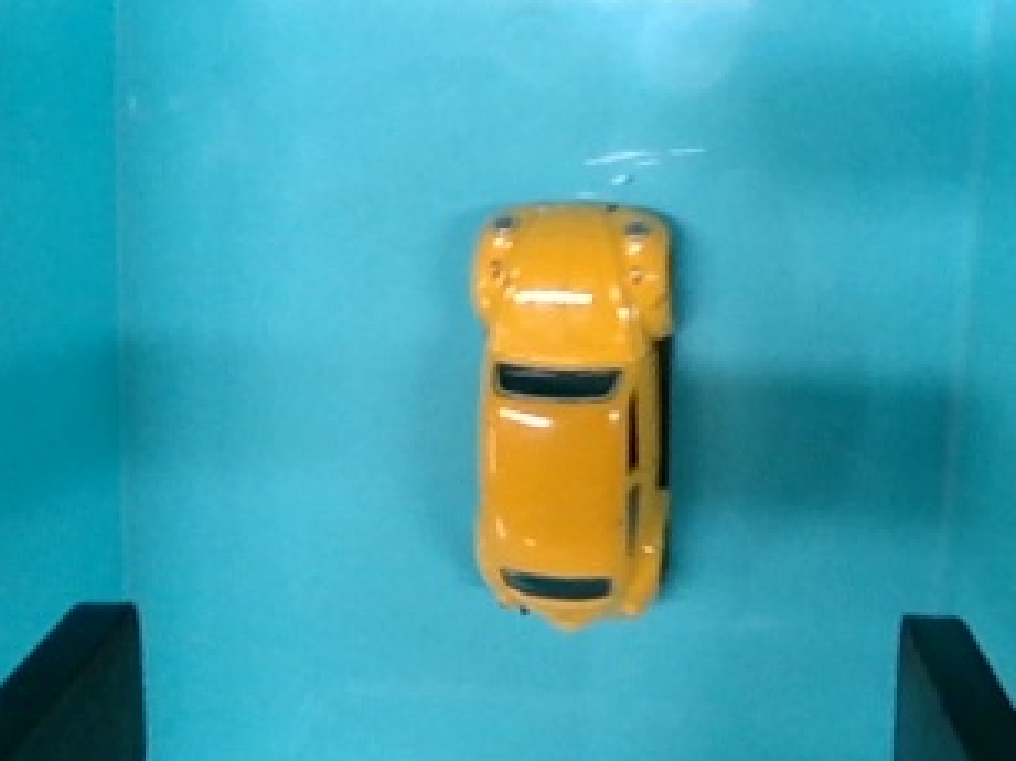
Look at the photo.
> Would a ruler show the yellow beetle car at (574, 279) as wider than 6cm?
No
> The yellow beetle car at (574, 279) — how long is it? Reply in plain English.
At its longest, the yellow beetle car at (574, 279) measures roughly 10cm.
